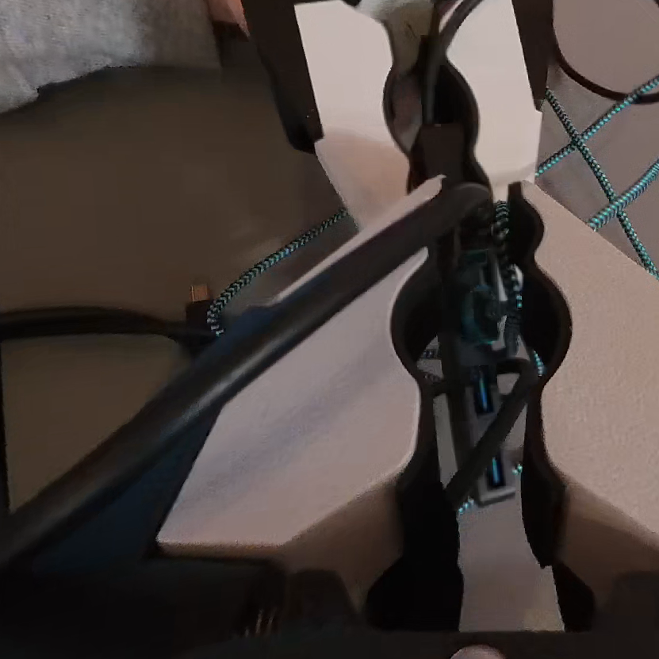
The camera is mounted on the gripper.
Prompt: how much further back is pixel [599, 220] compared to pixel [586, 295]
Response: Compared with pixel [586, 295], pixel [599, 220] is farther from the lens by 160 mm.

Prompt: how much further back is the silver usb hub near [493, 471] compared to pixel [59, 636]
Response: Compared with pixel [59, 636], the silver usb hub near [493, 471] is farther from the lens by 67 mm.

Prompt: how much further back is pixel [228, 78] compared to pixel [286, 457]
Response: Compared with pixel [286, 457], pixel [228, 78] is farther from the lens by 212 mm.

